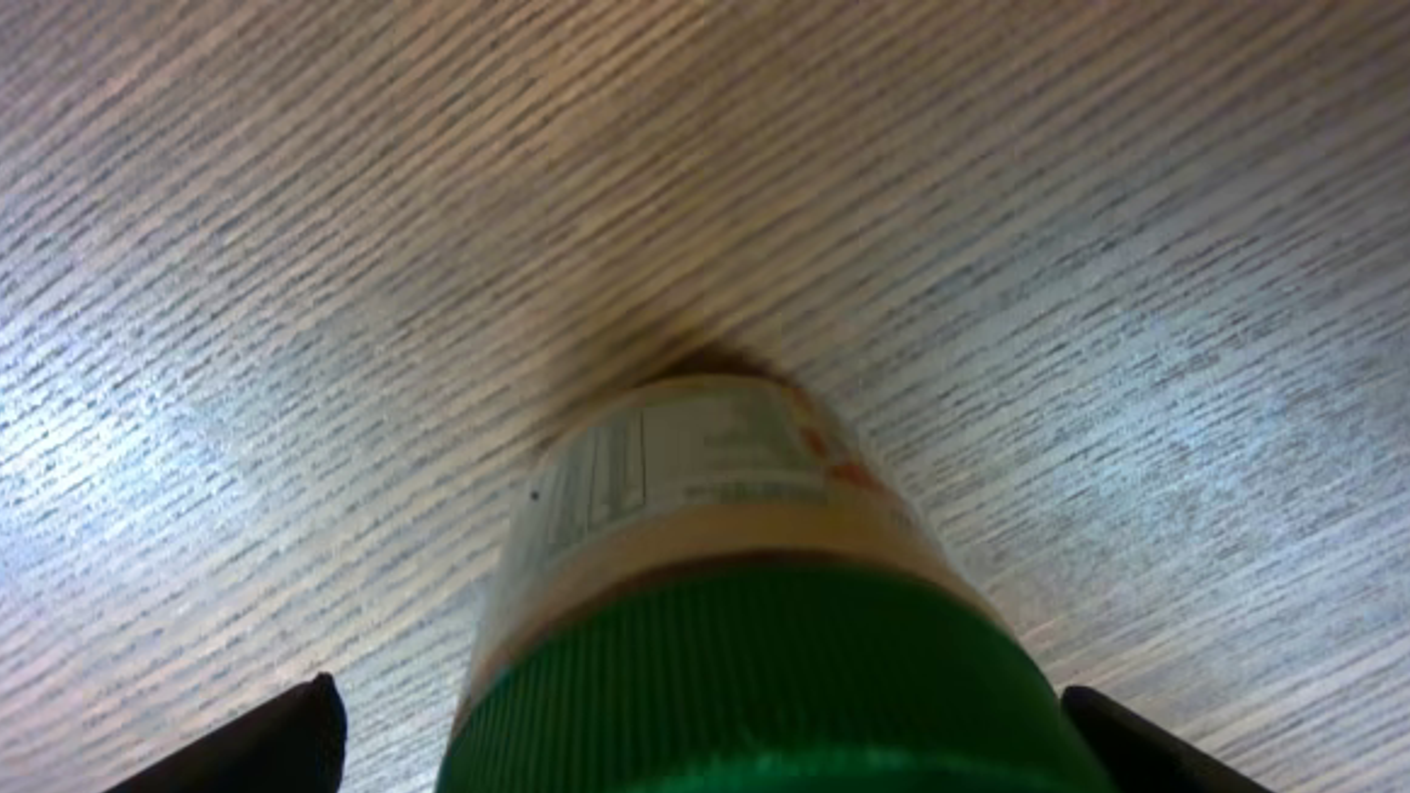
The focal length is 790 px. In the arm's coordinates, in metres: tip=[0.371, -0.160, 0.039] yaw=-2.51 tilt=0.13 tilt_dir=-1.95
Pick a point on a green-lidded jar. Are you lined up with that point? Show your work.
Green-lidded jar: at (760, 702)
Spot straight below the gripper: (666, 538)
Offset right in the image ≈ 0.000 m
Offset up in the image ≈ 0.029 m, ignoring height (the point only appears below the landing spot because of the viewpoint)
Image right, in the arm's axes = (cos(yaw), sin(yaw)) = (cos(-2.51), sin(-2.51)) = (-0.807, -0.590)
Image up, in the arm's axes = (-sin(yaw), cos(yaw)) = (0.590, -0.807)
Move = offset right * image right + offset up * image up = 0.000 * (-0.807, -0.590) + 0.029 * (0.590, -0.807) = (0.017, -0.023) m
Goal = tip + move = (0.371, -0.160) + (0.017, -0.023) = (0.388, -0.183) m
Distance to move = sqrt(0.017^2 + (-0.023)^2) = 0.029 m
Lined up (within 0.02 m)? 0.029 >= 0.02, so no
